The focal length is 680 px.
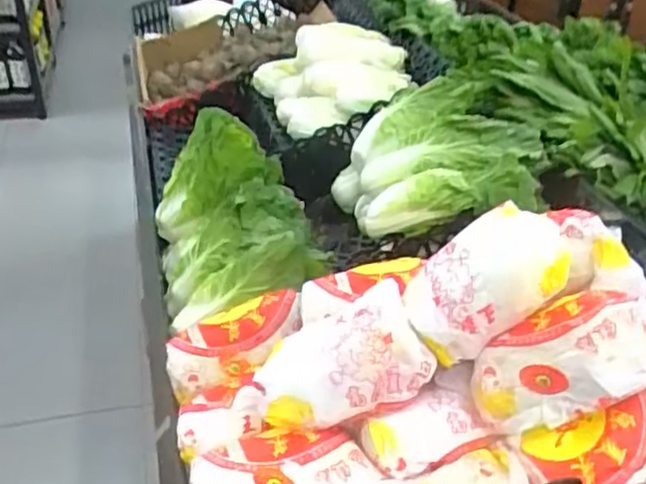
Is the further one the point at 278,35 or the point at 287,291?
the point at 278,35

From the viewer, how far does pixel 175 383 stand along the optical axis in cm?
81.8

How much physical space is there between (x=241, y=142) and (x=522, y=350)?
61.9 cm

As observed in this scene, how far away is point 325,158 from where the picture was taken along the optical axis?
4.248ft

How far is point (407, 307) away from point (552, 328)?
0.143m

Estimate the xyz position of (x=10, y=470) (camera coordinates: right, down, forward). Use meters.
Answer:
(-0.836, 0.611, 1.848)

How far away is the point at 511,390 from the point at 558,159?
0.485 meters

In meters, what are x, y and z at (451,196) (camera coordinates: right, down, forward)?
(0.170, -0.061, 0.900)

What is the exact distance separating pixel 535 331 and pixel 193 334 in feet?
1.333

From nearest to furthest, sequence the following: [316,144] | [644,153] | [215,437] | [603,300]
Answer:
[603,300] → [215,437] → [644,153] → [316,144]

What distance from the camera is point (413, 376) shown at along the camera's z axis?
0.687 meters

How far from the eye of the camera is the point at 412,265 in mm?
820

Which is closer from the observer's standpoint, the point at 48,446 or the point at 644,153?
the point at 644,153

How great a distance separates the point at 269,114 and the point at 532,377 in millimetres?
891

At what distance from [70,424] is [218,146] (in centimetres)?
117.1

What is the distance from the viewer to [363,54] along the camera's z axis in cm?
154.1

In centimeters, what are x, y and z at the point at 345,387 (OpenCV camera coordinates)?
(2.3, 14.4, 67.8)

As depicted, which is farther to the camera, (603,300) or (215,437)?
(215,437)

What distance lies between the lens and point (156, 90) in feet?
5.881

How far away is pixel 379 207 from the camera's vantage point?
0.946 meters

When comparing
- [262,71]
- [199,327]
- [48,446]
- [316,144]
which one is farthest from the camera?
[48,446]

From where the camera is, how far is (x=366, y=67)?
61.93 inches

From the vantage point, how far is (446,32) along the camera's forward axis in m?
1.626
